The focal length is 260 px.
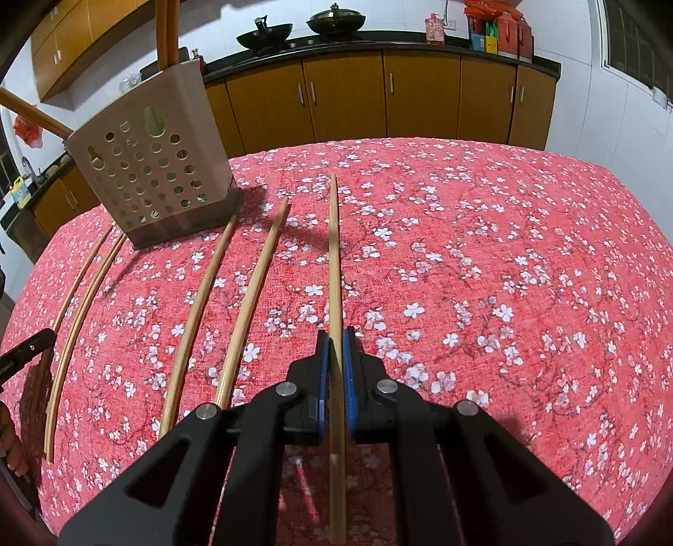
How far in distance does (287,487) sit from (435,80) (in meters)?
1.479

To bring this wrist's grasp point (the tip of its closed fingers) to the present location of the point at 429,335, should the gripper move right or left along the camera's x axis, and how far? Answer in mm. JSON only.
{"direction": "right", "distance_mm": 48}

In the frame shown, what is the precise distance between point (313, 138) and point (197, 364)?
1.322 m

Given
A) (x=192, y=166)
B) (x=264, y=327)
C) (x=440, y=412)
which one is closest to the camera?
(x=440, y=412)

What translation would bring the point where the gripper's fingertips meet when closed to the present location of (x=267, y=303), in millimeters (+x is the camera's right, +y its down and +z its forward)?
(-42, -18, 23)

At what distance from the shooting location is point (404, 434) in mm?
59

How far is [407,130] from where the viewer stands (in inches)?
47.12

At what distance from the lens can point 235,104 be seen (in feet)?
3.331

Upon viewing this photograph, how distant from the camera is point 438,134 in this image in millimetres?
1212

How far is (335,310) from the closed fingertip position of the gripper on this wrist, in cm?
1.9

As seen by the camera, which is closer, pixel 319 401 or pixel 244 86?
pixel 319 401

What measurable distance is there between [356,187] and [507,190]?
0.153 metres

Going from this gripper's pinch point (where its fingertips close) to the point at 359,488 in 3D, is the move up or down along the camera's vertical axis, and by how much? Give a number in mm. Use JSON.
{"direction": "down", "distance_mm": 56}

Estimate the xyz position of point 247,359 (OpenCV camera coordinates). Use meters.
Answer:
(-0.048, 0.047, 0.129)

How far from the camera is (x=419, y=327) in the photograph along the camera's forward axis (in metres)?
0.130

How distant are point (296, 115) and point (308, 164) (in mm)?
1085

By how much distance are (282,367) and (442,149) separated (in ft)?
0.958

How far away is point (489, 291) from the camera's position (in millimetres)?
139

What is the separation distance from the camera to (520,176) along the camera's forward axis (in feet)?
0.742

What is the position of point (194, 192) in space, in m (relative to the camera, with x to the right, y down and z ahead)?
(-0.116, -0.066, 0.184)

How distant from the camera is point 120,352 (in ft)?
0.442

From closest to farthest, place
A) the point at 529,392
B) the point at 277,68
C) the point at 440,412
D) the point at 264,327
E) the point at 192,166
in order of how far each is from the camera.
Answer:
the point at 440,412 → the point at 529,392 → the point at 264,327 → the point at 192,166 → the point at 277,68

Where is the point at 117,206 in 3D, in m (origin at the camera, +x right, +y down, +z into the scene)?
(-0.203, -0.062, 0.172)

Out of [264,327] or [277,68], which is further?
[277,68]

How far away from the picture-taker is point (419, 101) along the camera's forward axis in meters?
1.063
